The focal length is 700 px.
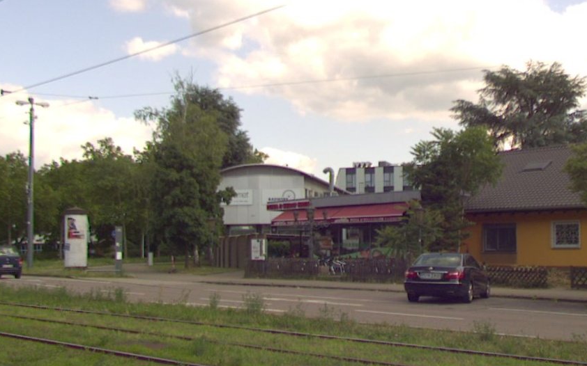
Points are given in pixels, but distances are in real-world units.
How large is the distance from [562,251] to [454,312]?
17362 mm

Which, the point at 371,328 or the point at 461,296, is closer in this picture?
the point at 371,328

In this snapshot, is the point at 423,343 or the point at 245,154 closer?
the point at 423,343

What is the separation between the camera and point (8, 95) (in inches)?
735

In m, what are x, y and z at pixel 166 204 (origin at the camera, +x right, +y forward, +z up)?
(-7.76, 43.87, -1.34)

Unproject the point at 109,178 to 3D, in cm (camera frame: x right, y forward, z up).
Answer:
(-1843, 7249, 35)

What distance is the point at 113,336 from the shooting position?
1203cm

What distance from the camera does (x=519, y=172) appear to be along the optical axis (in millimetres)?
38498

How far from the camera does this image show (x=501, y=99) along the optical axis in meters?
60.2

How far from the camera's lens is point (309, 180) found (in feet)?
238

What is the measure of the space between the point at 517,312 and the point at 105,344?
34.6 feet

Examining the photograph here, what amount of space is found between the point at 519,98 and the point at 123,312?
50.1 metres

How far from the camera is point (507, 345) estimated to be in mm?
9559

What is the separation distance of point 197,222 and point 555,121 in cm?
3112

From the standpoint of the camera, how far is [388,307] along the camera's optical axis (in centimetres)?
1817

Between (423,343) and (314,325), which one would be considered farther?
(314,325)

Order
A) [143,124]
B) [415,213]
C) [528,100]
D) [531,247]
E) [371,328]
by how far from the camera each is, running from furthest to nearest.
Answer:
[528,100]
[143,124]
[531,247]
[415,213]
[371,328]

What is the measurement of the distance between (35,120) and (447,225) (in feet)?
90.1

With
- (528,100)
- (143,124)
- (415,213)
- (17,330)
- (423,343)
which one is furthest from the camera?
(528,100)

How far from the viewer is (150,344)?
1076cm

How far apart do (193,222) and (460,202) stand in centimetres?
1770

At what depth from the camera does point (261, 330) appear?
1185 centimetres

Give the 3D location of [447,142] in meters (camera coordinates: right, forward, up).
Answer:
(7.52, 33.57, 1.95)
